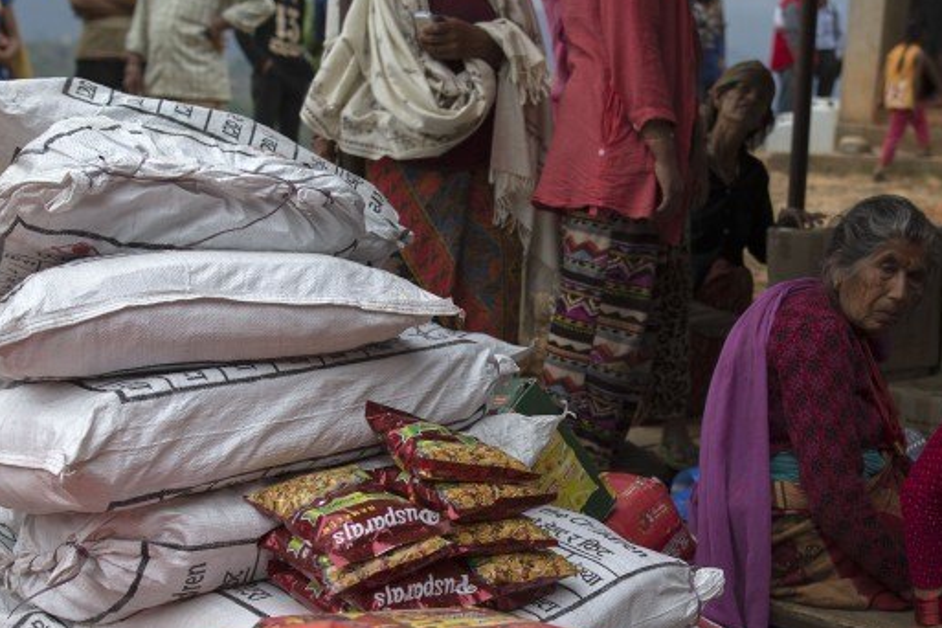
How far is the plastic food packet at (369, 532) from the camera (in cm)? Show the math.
Opposite edges: (280, 530), (441, 524)
Real size: about 26.2 cm
Size in the image = sqrt((441 - 280)^2 + (530 - 524)^2) = 161 px
Focal length: about 1260 px
Distance = focal length * real size / size in the image = 1260 * 26.2 / 161 = 205.0 cm
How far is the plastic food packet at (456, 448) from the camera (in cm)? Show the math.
Opposite edges: (365, 418), (537, 477)
Real size: about 32.1 cm
Size in the image = sqrt((537 - 365)^2 + (477 - 418)^2) = 182 px
Distance = focal length * real size / size in the image = 1260 * 32.1 / 182 = 222.2 cm
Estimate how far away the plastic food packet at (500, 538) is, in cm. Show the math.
Opposite edges: (449, 541), (550, 533)
Real size: about 17.4 cm
Size in the image = sqrt((550 - 449)^2 + (541 - 533)^2) = 101 px
Distance = focal length * real size / size in the image = 1260 * 17.4 / 101 = 217.1 cm
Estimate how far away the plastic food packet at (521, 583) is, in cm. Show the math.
Opposite edges: (477, 585), (575, 566)
Real size: about 17.0 cm
Size in the image = sqrt((575 - 477)^2 + (585 - 566)^2) = 100 px
Distance = focal length * real size / size in the image = 1260 * 17.0 / 100 = 214.2 cm
